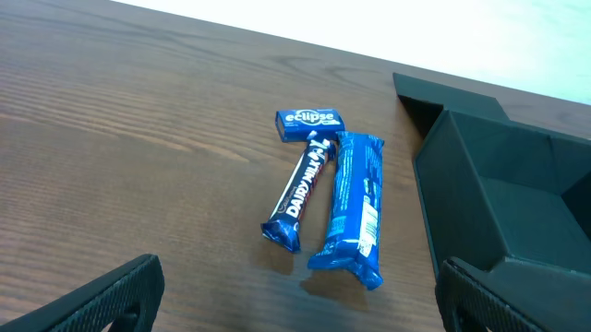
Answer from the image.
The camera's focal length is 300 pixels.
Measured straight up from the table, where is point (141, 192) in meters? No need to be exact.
Around 0.00 metres
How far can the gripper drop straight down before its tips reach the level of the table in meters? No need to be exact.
Around 0.14 metres
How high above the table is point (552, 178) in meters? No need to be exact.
Around 0.03 metres
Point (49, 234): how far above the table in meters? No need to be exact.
Around 0.00 metres
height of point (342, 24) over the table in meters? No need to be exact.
Around 0.04 metres
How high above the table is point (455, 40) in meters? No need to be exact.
Around 0.06 metres
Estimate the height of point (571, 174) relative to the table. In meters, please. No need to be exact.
Around 0.04 metres
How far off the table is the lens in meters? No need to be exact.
Around 0.23 metres
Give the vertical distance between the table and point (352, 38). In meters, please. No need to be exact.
Around 0.02 metres
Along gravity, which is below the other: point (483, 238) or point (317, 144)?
Point (317, 144)
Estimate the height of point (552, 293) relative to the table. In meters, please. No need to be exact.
Around 0.05 metres
